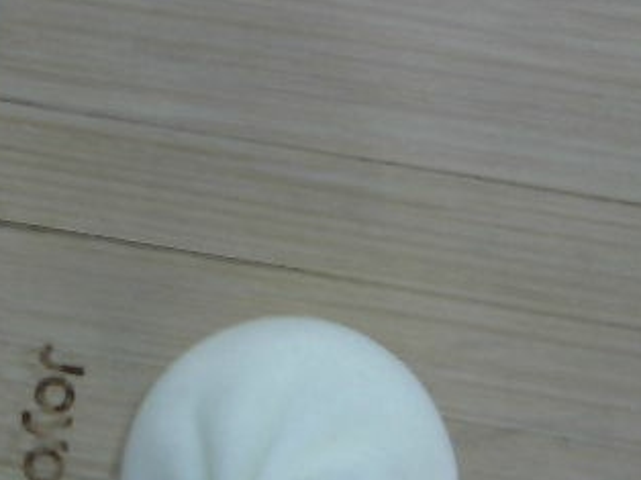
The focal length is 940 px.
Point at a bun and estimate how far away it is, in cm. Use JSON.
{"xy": [290, 478], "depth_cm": 14.4}
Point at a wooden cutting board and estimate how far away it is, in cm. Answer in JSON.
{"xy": [411, 99], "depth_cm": 17.8}
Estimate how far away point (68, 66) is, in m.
0.181
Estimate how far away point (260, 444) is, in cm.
14.7
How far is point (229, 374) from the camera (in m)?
0.155
